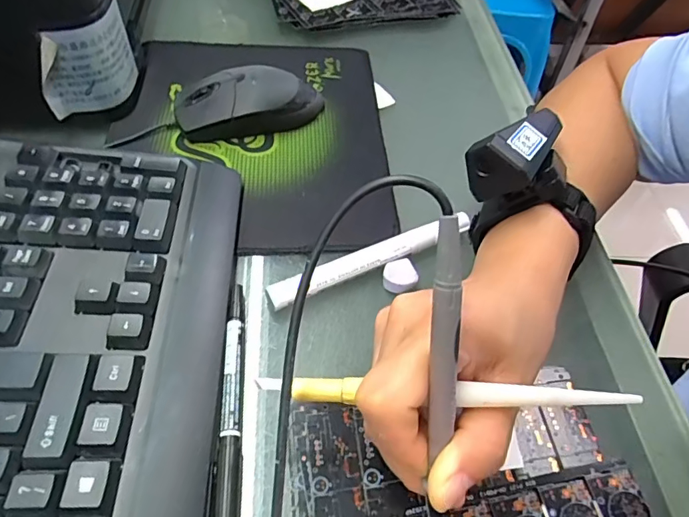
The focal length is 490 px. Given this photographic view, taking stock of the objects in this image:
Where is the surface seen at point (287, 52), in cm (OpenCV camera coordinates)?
(-5.4, -19.5, 46.4)

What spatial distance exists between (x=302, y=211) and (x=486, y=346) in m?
0.179

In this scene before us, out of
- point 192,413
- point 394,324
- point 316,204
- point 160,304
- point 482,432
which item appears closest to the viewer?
point 482,432

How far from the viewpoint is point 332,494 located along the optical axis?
0.219 m

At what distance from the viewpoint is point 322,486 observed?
0.221m

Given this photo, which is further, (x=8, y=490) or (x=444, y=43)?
(x=444, y=43)

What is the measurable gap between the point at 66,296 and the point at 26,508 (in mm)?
102

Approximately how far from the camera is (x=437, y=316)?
0.165 metres

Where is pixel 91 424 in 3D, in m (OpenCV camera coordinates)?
(-0.108, 0.071, 0.214)

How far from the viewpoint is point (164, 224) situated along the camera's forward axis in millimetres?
287

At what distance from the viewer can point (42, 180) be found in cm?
28.9

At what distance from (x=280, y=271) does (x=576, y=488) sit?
19.9 centimetres

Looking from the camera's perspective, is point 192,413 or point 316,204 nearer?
point 192,413

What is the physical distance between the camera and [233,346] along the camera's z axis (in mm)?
265

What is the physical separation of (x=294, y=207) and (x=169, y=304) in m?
0.113

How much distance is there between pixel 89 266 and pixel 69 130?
159 millimetres

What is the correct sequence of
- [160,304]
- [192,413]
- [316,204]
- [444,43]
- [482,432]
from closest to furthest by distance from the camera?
[482,432], [192,413], [160,304], [316,204], [444,43]

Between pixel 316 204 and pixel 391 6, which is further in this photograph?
pixel 391 6

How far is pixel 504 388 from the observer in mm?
188

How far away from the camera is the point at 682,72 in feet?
0.900

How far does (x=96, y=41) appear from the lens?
335mm

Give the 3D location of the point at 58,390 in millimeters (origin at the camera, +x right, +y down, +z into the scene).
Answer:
(-126, 58, 221)

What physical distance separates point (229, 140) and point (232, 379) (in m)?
0.199
